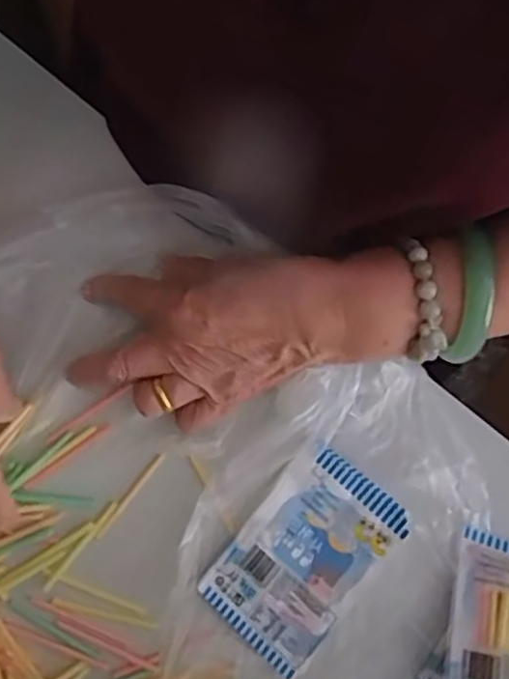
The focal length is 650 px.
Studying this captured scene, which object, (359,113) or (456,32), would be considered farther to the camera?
(359,113)

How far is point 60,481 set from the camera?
0.386 metres

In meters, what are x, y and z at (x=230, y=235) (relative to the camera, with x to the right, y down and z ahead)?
(-0.015, -0.064, 0.394)

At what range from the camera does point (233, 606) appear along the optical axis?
37.7cm

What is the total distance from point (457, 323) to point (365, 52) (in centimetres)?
15.0

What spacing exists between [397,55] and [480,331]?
6.09 inches

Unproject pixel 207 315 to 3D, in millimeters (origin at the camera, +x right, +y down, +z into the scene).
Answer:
(-26, -13, 349)

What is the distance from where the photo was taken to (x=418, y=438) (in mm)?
401

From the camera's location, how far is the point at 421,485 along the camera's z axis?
39.2cm

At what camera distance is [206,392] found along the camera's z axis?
1.215 ft

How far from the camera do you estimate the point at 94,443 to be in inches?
15.37

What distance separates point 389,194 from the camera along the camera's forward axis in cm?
29.0

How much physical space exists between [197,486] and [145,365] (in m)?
0.077

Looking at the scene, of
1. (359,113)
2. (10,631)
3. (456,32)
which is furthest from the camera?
(10,631)

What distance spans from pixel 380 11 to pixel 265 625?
1.029 ft

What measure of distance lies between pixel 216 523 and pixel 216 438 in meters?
0.049

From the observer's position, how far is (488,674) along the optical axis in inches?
14.12

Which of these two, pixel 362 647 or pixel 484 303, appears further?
pixel 362 647

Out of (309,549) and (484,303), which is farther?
(309,549)

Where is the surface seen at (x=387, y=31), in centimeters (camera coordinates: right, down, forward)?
(4.8, -11.2, 23.3)

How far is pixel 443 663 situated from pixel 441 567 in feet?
0.158

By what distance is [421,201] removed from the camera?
0.937 ft

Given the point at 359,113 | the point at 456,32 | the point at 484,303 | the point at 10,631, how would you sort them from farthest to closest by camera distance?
the point at 10,631, the point at 484,303, the point at 359,113, the point at 456,32
